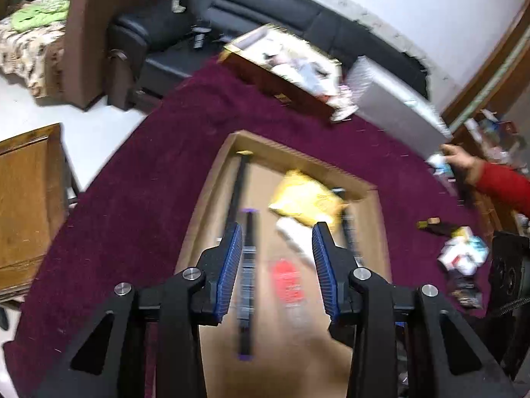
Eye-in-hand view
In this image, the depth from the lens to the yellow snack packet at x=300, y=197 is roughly 26.0 centimeters.
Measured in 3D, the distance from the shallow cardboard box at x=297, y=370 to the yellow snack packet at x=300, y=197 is 18.5 centimeters.
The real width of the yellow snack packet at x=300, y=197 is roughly 8.0 centimeters.
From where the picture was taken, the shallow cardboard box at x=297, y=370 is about 15.7 centimeters away.
